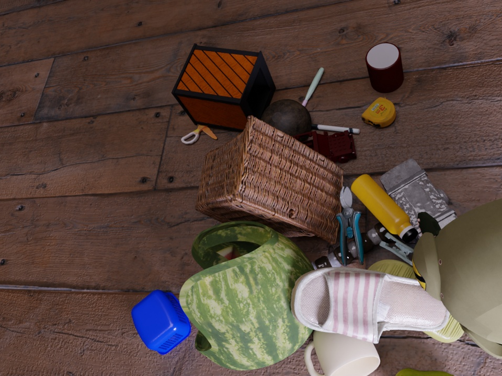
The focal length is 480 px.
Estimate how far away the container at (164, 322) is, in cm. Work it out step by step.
Edge pixels: (142, 299), (178, 344)
True size across the line of sight ≈ 11.8 cm
Size in pixels = √((178 - 142)² + (344 - 299)²) = 58 px
Depth = focal length × true size / size in pixels = 480 × 11.8 / 58 = 97.7 cm
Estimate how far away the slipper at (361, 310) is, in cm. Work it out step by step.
Edge pixels: (293, 288), (447, 322)
True size across the line of sight ≈ 24.8 cm
Size in pixels = √((447 - 293)² + (322 - 288)²) = 158 px
Depth = focal length × true size / size in pixels = 480 × 24.8 / 158 = 75.3 cm
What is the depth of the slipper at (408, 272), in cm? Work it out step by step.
Edge pixels: (382, 260), (455, 341)
True size across the line of sight ≈ 18.9 cm
Size in pixels = √((455 - 382)² + (341 - 260)²) = 109 px
Depth = focal length × true size / size in pixels = 480 × 18.9 / 109 = 83.2 cm
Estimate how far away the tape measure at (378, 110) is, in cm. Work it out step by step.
Edge pixels: (389, 100), (366, 123)
True size across the line of sight ≈ 7.1 cm
Size in pixels = √((389 - 366)² + (123 - 100)²) = 33 px
Depth = focal length × true size / size in pixels = 480 × 7.1 / 33 = 103.3 cm
